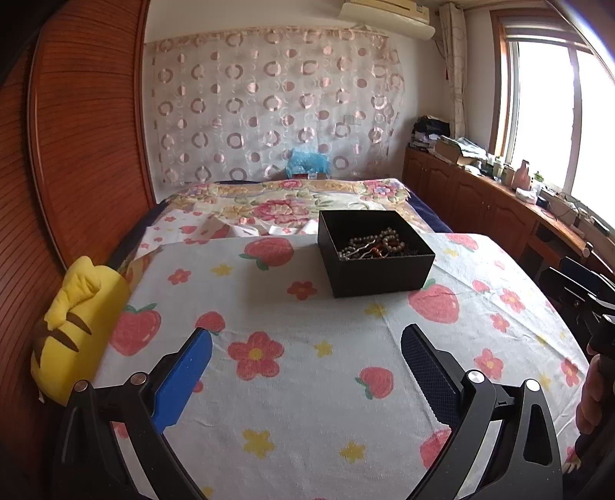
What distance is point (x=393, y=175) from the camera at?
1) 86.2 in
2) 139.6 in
1
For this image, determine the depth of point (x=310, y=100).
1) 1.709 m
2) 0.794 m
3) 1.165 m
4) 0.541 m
1
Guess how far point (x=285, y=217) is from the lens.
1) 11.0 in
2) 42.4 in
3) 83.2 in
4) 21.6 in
2
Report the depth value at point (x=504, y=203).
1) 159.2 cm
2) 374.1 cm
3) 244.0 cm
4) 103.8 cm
4
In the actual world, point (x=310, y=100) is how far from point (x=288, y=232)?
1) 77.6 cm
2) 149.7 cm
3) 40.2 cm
2
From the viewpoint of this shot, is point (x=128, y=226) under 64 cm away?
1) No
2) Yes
1
